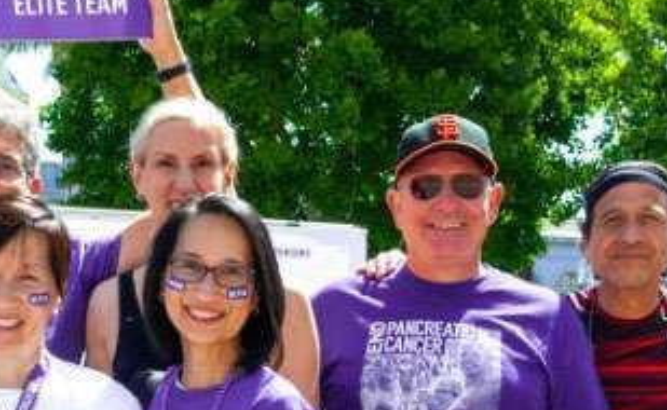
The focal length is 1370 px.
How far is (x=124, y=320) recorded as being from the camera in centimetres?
314

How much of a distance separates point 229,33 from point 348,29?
1401 mm

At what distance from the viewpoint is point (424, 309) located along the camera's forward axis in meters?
3.37

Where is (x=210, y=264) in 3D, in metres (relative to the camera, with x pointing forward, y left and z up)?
(2.71, 0.24, -0.12)

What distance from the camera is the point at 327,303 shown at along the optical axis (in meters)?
3.50

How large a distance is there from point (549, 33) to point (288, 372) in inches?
577

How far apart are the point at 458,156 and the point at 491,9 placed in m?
13.3

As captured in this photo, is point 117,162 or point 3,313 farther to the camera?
point 117,162

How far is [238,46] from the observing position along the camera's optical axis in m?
16.5

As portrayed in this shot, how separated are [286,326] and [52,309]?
0.59 m

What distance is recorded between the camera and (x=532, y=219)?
58.0ft

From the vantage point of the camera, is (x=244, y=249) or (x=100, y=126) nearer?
(x=244, y=249)

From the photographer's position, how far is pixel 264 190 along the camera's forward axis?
1672 cm

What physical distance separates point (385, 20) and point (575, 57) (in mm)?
2645

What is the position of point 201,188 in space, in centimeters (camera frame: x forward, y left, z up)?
(326, 31, 4)

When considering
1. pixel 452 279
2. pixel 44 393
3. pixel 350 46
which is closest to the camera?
pixel 44 393

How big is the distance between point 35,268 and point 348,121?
13.2m

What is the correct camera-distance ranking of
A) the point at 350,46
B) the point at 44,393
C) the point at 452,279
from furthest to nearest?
the point at 350,46 > the point at 452,279 > the point at 44,393

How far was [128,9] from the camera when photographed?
390cm

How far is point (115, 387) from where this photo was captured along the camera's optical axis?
8.71 ft

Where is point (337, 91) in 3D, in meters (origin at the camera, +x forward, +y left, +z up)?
(15.89, -0.05, 1.30)

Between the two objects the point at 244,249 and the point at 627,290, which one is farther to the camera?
the point at 627,290

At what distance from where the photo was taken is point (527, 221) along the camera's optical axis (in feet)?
58.0
